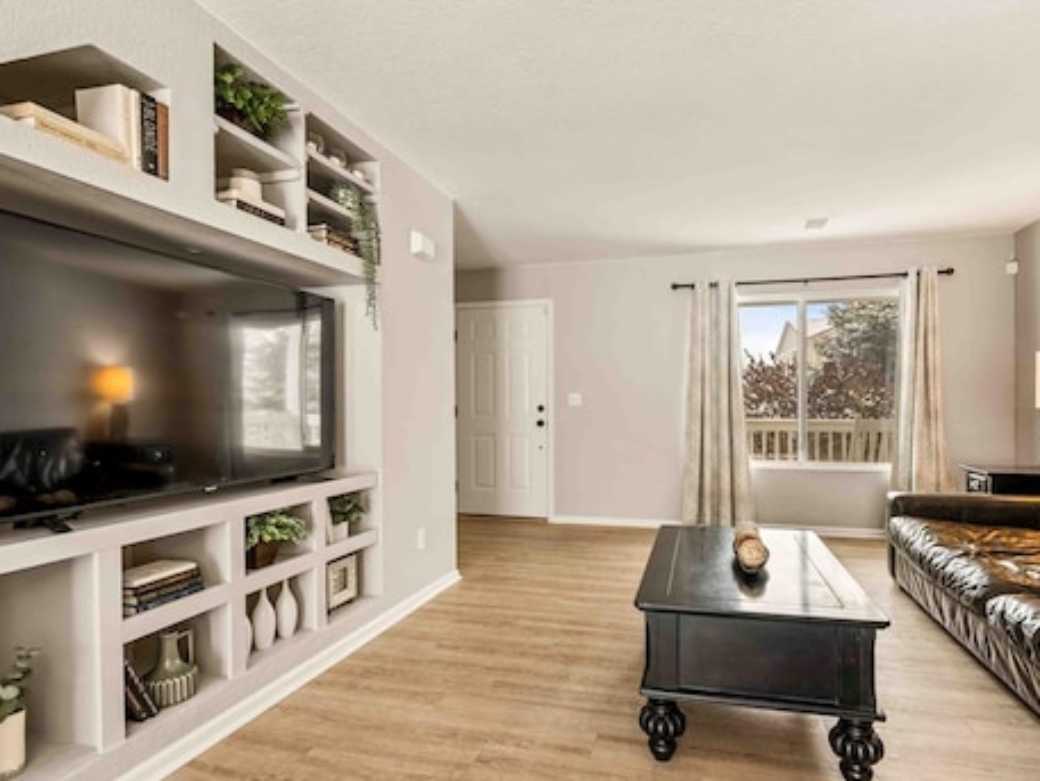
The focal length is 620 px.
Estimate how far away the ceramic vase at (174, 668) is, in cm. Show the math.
Endpoints: (167, 630), (173, 706)
Actual size ≈ 24.5 cm
Size in the image = √((173 − 167)² + (706 − 630)²) = 76 px
Distance = focal length × actual size / size in the image = 620 × 24.5 / 76 = 199.9 cm
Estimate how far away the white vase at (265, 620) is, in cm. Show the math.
Endpoints: (264, 589), (263, 650)
Actual size ≈ 23.2 cm
Size in the image = √((264 − 263)² + (650 − 589)²) = 61 px
Distance = focal length × actual size / size in the image = 620 × 23.2 / 61 = 235.8 cm
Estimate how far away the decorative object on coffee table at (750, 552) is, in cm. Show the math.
Endpoints: (750, 527), (750, 576)
Actual size ≈ 17.5 cm
Size in the image = 576 − 527 = 49 px
Distance = focal length × actual size / size in the image = 620 × 17.5 / 49 = 221.4 cm
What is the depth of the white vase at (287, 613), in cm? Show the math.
Endpoints: (285, 580), (289, 638)
Actual size ≈ 23.3 cm
Size in the image = √((289 − 285)² + (638 − 580)²) = 58 px
Distance = focal length × actual size / size in the image = 620 × 23.3 / 58 = 249.1 cm
